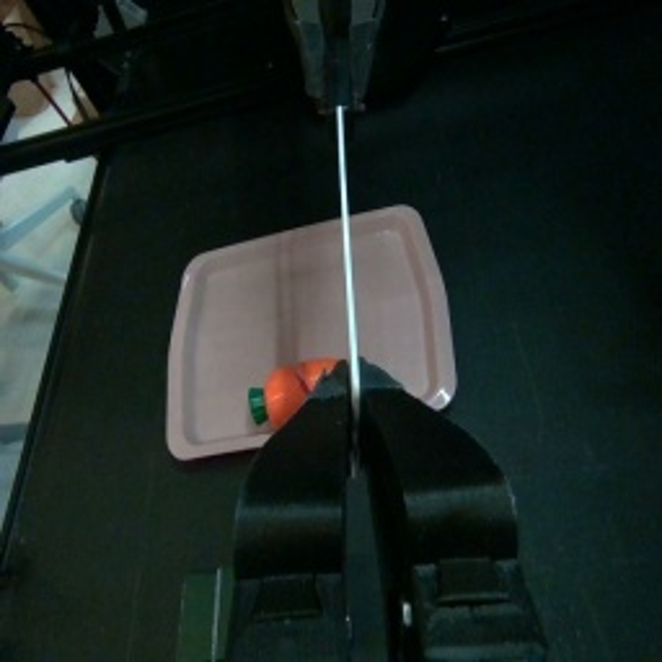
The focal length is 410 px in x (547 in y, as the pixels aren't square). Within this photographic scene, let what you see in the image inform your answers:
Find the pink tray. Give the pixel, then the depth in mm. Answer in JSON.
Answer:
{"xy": [259, 285], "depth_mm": 377}

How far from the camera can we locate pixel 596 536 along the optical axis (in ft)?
0.794

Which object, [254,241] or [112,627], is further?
[254,241]

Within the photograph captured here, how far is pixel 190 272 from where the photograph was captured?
0.389 metres

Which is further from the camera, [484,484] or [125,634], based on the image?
[125,634]

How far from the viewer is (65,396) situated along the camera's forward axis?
367 mm

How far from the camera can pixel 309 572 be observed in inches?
2.82

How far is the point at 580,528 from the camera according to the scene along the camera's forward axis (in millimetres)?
245

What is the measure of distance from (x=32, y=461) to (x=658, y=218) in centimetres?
54.9

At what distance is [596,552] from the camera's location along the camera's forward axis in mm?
238

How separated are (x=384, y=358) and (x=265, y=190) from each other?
21.2 centimetres

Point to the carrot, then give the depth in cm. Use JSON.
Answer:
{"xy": [296, 389], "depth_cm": 29.2}

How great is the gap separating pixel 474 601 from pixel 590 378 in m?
0.270

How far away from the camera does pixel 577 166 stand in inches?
14.79

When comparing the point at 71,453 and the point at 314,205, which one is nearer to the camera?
the point at 71,453

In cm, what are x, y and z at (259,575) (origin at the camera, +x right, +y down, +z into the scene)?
(-1.2, 3.2, 7.1)

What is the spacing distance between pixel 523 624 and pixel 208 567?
25.8 cm

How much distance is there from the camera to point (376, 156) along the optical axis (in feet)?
1.421

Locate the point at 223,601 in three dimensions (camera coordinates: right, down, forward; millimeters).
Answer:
(-63, 119, 238)
